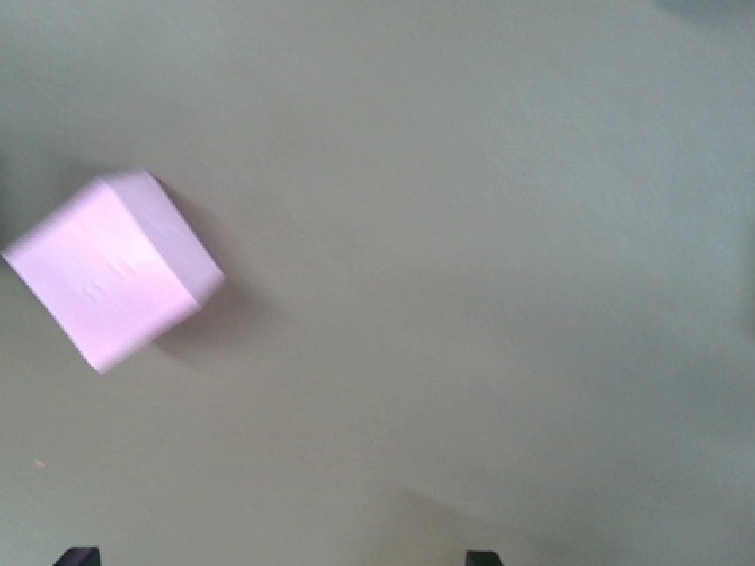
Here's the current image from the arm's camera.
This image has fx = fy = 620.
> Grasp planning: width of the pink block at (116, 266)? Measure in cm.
7.8
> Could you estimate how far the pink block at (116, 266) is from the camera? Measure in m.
0.270
